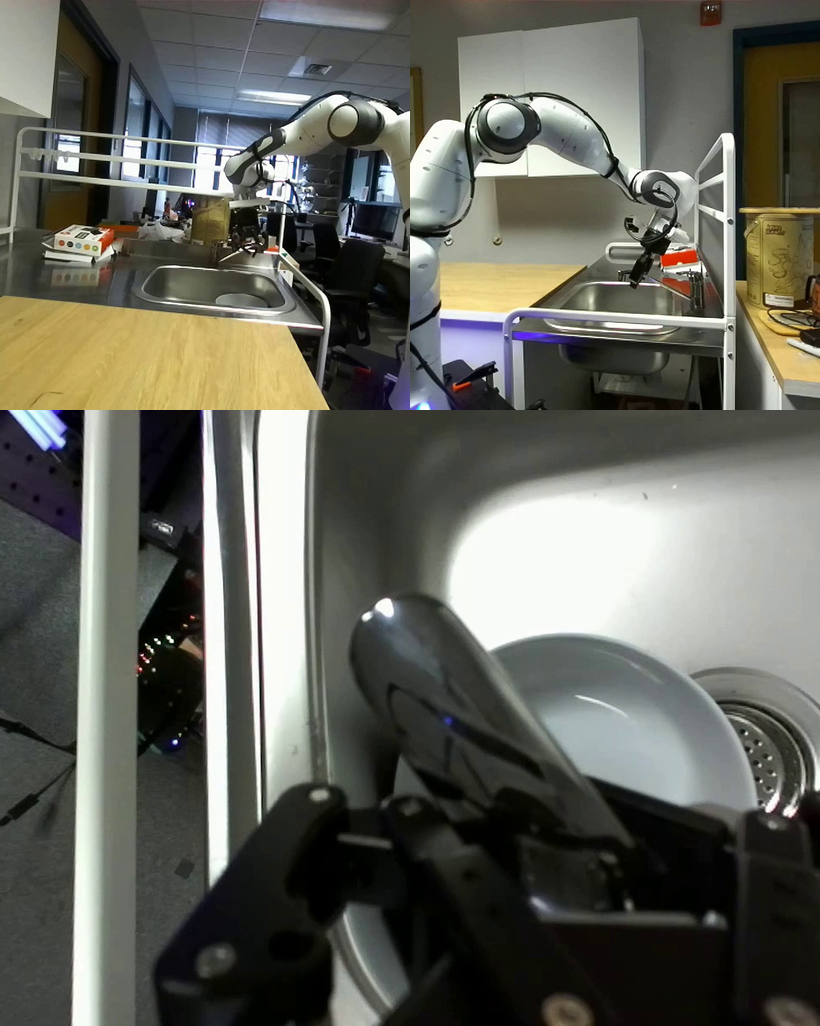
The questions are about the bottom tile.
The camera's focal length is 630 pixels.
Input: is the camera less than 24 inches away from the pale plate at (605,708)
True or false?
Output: True.
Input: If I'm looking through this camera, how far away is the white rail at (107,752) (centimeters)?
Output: 21.9
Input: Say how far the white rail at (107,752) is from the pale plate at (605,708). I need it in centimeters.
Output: 27.6
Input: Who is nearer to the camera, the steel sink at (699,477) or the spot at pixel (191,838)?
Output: steel sink at (699,477)
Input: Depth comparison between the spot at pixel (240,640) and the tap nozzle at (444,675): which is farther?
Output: spot at pixel (240,640)
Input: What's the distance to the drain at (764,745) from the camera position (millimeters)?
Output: 386
